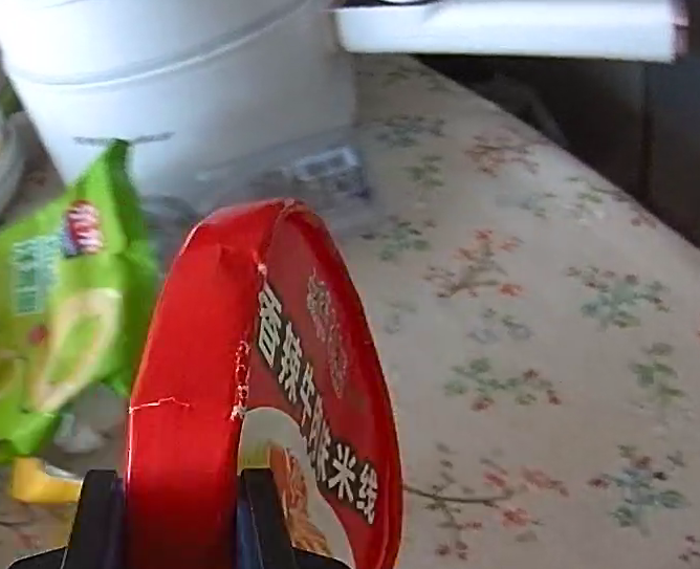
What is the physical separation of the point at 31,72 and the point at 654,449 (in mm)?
402

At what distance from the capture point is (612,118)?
571 millimetres

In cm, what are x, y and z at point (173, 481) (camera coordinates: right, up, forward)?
(-2.7, -3.1, 11.3)

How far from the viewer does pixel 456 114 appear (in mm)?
525

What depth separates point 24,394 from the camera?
0.332 metres

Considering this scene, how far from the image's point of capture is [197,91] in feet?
1.355

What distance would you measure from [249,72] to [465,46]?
0.433ft

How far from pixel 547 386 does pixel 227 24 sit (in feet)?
0.837

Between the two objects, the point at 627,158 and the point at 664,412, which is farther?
the point at 627,158

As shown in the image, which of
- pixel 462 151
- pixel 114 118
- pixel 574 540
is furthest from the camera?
pixel 462 151

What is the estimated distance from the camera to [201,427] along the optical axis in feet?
0.377

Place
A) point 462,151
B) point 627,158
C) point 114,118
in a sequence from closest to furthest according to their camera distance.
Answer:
point 114,118 → point 462,151 → point 627,158

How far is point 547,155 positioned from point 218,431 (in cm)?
40.6

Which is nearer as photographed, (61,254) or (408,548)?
(408,548)

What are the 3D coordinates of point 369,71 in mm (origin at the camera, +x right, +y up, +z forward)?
(20, 170, 586)

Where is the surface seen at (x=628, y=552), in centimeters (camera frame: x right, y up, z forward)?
(12.0, -10.8, 28.1)

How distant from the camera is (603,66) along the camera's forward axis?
0.553 m

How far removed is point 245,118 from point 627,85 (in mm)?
304

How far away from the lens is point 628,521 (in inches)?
11.45

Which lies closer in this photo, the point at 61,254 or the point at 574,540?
the point at 574,540

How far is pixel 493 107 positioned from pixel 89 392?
0.349 m

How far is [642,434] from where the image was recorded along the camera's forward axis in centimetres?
32.0

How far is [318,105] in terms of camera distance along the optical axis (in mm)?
466
